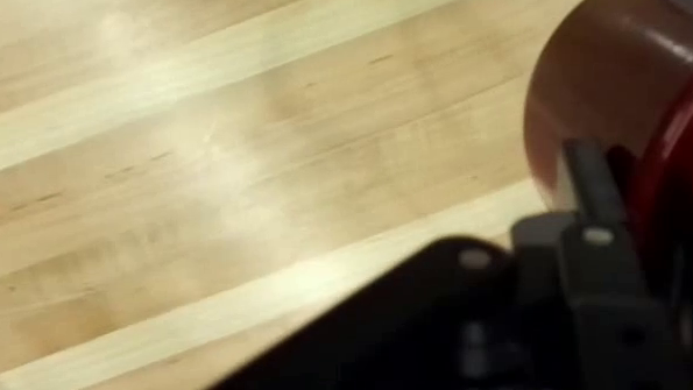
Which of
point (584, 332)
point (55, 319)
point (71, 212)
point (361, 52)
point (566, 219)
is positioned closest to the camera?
point (584, 332)

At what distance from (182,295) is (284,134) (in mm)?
108

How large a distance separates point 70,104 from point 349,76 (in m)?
0.132

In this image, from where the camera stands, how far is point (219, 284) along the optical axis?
18.69 inches

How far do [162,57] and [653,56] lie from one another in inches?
11.84

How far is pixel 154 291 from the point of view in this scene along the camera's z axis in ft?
1.560

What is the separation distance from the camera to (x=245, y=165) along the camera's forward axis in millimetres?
441

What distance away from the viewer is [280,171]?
443 millimetres

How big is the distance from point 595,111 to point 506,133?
0.272 metres

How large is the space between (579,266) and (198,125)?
1.092 ft

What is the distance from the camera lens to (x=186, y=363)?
0.498 meters

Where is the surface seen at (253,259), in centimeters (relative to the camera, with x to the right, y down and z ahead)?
(-4.8, 3.3, 46.7)

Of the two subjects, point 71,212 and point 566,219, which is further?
point 71,212

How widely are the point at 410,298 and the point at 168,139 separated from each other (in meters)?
0.339

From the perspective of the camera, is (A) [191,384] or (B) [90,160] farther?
(A) [191,384]

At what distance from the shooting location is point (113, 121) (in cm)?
43.0

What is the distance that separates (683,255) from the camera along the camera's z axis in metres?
0.132

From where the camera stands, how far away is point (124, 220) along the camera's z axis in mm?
456

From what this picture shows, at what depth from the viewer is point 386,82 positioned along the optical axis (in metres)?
0.420

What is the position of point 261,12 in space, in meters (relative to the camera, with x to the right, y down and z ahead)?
(-0.039, -0.086, 0.403)

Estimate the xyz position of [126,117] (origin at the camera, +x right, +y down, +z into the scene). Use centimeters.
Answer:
(-10.4, -3.8, 42.9)

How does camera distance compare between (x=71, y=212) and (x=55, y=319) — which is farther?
(x=55, y=319)

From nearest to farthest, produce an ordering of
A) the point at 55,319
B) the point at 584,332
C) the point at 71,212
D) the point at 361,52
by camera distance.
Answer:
the point at 584,332 → the point at 361,52 → the point at 71,212 → the point at 55,319
